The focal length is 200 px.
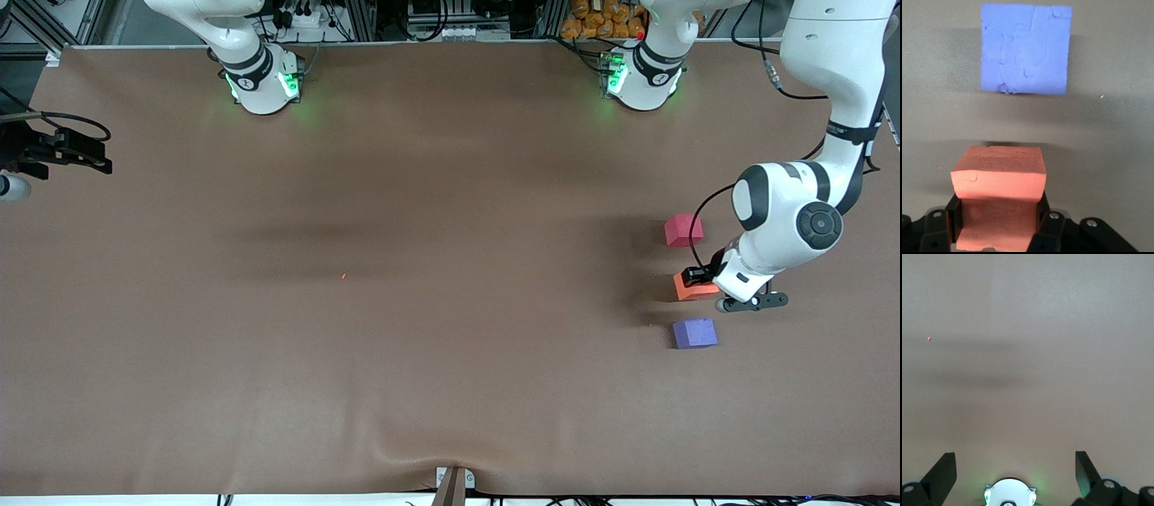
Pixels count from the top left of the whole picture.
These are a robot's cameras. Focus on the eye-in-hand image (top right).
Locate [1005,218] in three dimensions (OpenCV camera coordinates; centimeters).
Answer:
(-1.5, 6.2, 13.5)

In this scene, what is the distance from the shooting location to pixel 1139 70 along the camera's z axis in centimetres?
20.9

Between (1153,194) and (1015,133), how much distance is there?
0.170m

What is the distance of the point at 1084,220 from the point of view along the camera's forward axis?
114 millimetres

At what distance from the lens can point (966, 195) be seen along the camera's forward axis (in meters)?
0.132

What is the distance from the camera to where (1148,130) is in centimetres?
22.1

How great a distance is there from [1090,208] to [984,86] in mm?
182

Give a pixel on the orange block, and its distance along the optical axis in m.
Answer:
(998, 176), 0.128 m

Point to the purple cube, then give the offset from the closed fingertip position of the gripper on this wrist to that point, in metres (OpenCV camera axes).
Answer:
(1026, 49), offset (0.020, -0.118, -0.020)

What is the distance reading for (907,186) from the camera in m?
0.216

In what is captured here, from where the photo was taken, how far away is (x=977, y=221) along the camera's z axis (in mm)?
135

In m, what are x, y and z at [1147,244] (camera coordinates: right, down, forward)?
(0.141, 0.140, 0.247)

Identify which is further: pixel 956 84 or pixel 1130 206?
pixel 1130 206

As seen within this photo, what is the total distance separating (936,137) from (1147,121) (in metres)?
0.221

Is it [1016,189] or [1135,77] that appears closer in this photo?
[1016,189]

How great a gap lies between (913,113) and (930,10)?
100 mm

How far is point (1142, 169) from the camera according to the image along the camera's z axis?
0.229 meters

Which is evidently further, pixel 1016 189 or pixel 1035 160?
pixel 1035 160

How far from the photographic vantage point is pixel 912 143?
20.7 centimetres
